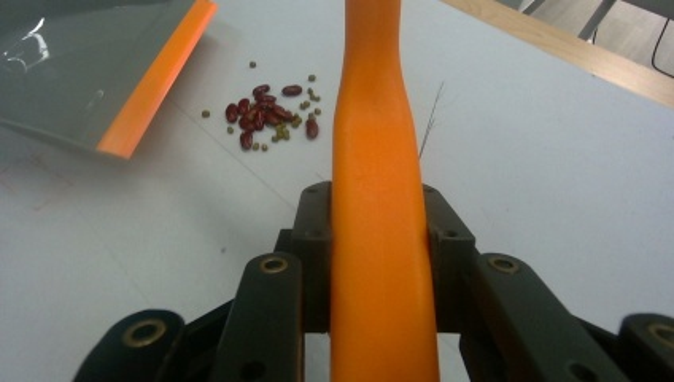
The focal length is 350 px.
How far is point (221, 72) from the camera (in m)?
0.282
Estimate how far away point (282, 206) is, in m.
0.216
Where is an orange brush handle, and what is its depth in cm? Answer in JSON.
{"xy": [382, 319], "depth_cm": 7.2}
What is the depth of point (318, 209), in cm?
9.1
